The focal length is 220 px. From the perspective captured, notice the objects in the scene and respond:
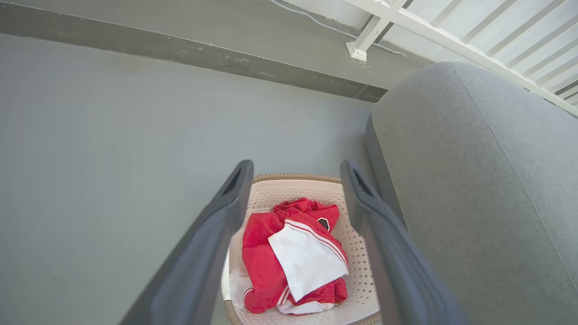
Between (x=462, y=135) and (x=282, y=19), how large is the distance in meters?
0.60

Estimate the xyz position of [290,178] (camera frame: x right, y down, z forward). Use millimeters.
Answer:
(4, 39, 373)

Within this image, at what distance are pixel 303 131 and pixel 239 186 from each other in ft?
1.75

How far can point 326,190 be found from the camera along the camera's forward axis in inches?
16.81

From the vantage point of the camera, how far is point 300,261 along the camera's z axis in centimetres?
37.3

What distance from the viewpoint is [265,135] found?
0.56 meters

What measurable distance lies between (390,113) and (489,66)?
732 mm

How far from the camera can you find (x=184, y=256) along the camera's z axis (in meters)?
0.06

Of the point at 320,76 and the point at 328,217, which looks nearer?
the point at 328,217

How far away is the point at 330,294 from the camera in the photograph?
36.7 cm

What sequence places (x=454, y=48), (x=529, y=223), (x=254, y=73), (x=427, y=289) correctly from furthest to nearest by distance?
(x=454, y=48)
(x=254, y=73)
(x=529, y=223)
(x=427, y=289)

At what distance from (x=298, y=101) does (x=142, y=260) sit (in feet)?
1.72

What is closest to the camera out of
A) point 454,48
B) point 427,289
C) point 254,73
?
point 427,289

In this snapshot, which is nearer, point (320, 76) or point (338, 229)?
point (338, 229)

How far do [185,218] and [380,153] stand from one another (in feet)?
1.53

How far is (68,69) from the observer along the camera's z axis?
1.431 feet

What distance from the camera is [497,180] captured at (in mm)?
344

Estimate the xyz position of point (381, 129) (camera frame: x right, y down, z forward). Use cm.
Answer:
(23.5, -6.6, 55.4)

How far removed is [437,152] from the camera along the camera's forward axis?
422 mm

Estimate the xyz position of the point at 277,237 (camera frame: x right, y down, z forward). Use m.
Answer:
(-0.018, 0.141, 0.376)

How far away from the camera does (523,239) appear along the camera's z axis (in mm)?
305

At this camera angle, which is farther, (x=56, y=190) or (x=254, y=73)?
(x=254, y=73)

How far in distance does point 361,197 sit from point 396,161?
47.3cm
